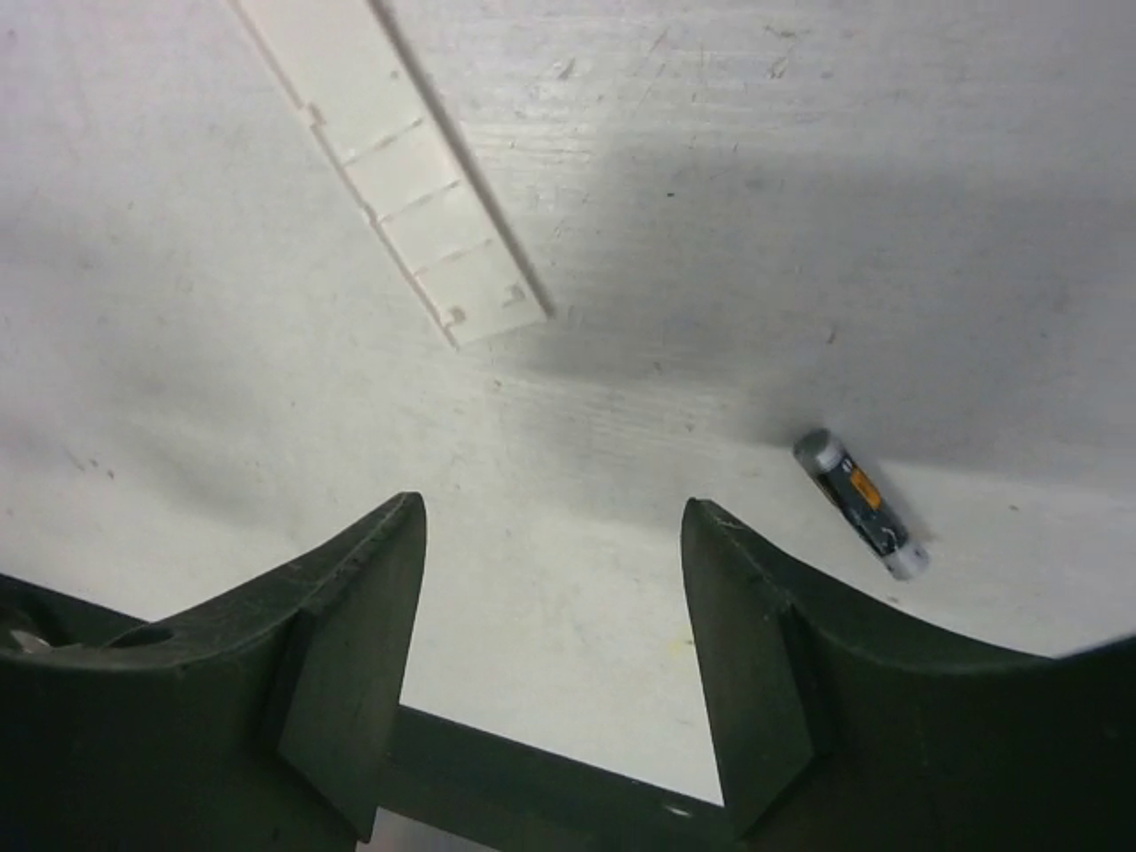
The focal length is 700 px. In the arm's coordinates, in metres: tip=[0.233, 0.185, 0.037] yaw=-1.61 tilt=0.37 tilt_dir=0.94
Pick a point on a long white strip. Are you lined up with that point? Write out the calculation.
Long white strip: at (332, 54)
Going straight down, the gripper lands at: (594, 419)
Gap right in the picture: about -0.056 m
Gap up in the picture: about 0.080 m
Picture right, in the arm's axes = (cos(yaw), sin(yaw)) = (cos(-1.61), sin(-1.61)) = (-0.039, -0.999)
Picture up, in the arm's axes = (-sin(yaw), cos(yaw)) = (0.999, -0.039)
Move = gap right * picture right + gap up * picture up = -0.056 * (-0.039, -0.999) + 0.080 * (0.999, -0.039) = (0.082, 0.053) m
Target = tip + move = (0.233, 0.185) + (0.082, 0.053) = (0.315, 0.238) m
Length of the move = sqrt(0.082^2 + 0.053^2) = 0.098 m
Lined up (within 0.02 m)? 0.098 >= 0.02, so no
